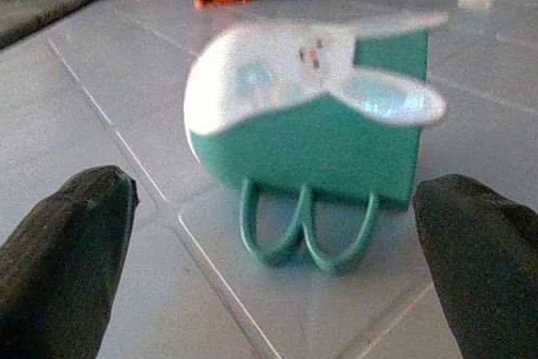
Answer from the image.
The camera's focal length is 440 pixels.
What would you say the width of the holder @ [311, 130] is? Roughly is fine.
9 centimeters.
